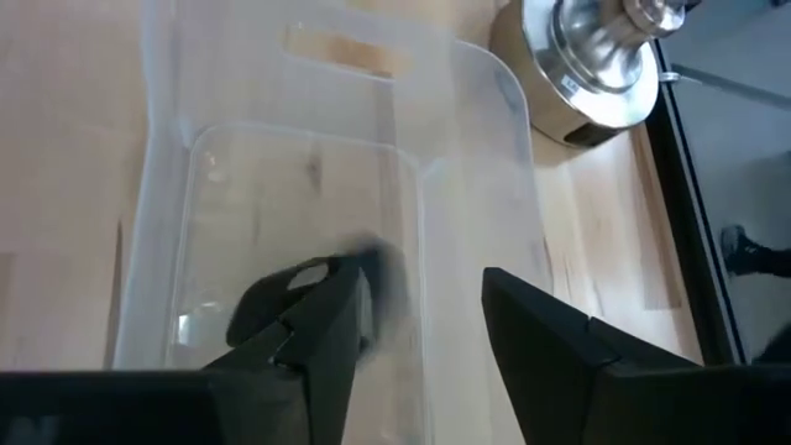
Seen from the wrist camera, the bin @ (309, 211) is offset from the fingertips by 5.3 cm to the left.
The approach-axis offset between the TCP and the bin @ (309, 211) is 9.5 cm.
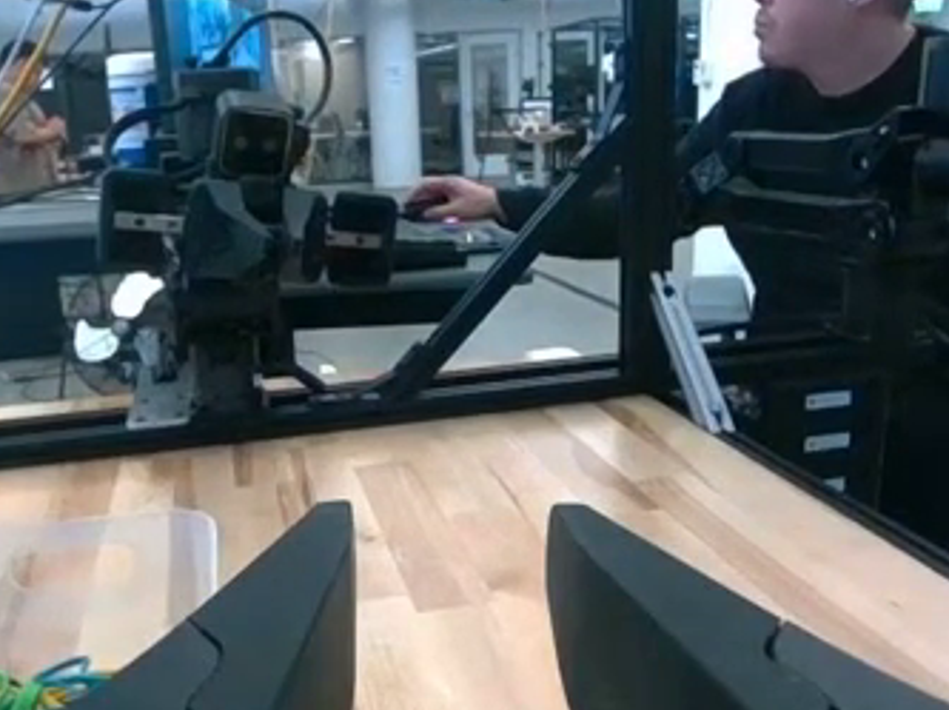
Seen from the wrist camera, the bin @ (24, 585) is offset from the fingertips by 16.5 cm to the left.
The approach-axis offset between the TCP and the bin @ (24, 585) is 25.8 cm.
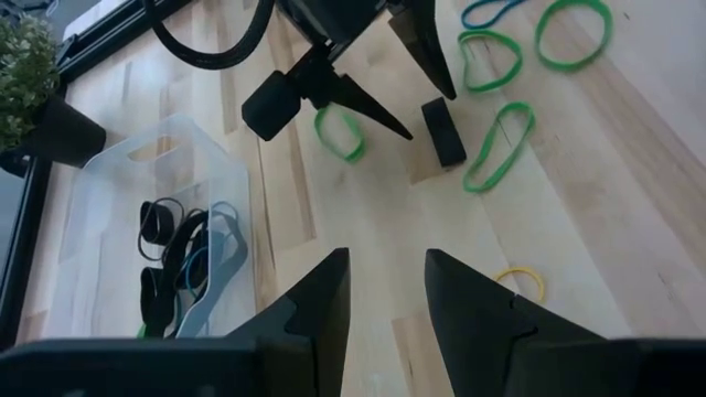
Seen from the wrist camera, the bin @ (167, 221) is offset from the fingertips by 20.3 cm to the left.
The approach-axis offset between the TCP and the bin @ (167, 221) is 23.5 cm.
